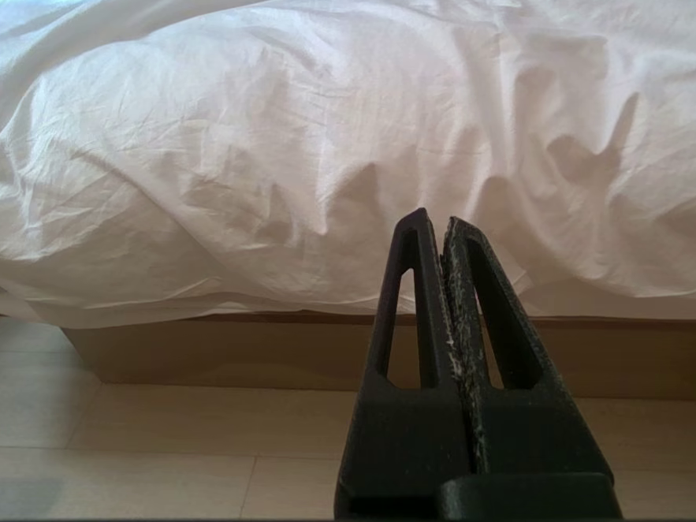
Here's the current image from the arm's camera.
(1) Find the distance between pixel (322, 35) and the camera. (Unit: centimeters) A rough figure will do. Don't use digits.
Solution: Fifty-five centimetres
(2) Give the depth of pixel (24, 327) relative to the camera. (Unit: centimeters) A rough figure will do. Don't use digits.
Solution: One hundred fourteen centimetres
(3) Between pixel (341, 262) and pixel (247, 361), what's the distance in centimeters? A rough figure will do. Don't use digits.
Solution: Forty-five centimetres
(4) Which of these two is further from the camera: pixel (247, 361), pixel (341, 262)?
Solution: Pixel (247, 361)
